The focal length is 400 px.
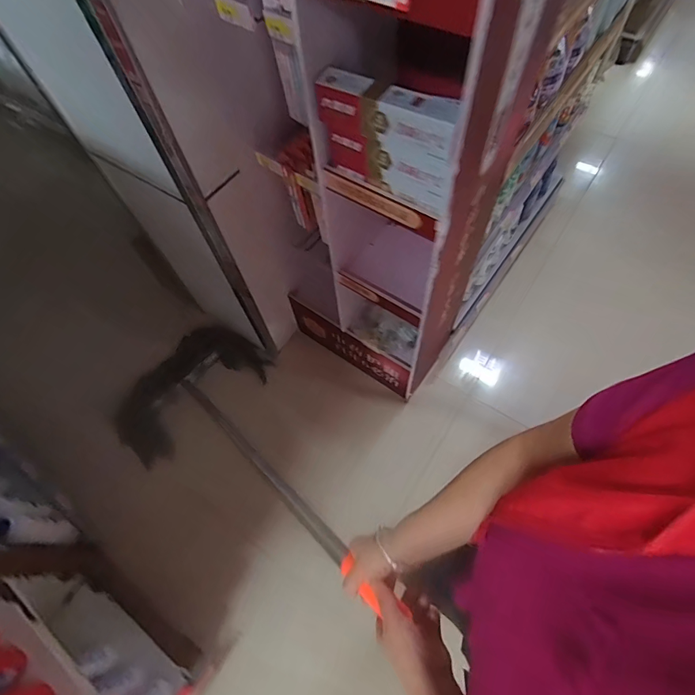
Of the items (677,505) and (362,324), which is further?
(362,324)

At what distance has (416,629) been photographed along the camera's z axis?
0.43 m

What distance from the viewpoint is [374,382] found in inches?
56.55

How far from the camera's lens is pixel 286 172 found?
89.1cm

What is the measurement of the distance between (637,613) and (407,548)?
31.1 cm

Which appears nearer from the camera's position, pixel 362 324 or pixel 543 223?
pixel 362 324

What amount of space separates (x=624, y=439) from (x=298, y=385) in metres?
1.25

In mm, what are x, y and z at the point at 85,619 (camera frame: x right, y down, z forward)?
(-669, 695, 1014)

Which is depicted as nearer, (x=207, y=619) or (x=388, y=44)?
(x=388, y=44)

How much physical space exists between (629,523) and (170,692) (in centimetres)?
120.4

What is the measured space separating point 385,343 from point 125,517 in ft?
3.27

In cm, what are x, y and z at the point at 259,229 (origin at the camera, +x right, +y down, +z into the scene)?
(-23.9, -32.0, 107.5)

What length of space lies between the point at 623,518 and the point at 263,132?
0.93m

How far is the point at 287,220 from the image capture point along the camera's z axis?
1080 millimetres

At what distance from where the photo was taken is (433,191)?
0.62 meters

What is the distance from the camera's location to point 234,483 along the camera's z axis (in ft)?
4.19

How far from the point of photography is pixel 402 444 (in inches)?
55.89

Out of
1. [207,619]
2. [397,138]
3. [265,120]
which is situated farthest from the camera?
[207,619]

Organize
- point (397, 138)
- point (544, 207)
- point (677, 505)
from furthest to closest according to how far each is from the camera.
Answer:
1. point (544, 207)
2. point (397, 138)
3. point (677, 505)

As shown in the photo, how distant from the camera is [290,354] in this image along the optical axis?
1.47m

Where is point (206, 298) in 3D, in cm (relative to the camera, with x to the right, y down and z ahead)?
(-51.3, -17.7, 144.1)

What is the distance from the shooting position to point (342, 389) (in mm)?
1443

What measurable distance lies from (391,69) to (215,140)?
39.4cm
